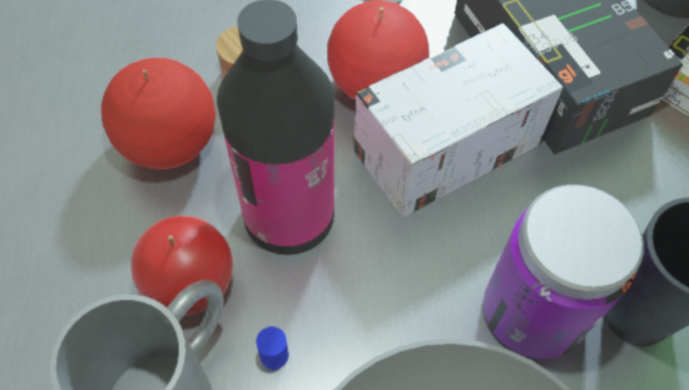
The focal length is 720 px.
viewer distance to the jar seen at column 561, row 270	15.2 inches
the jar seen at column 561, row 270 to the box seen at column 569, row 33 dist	9.1 inches
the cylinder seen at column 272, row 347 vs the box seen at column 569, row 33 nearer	The cylinder
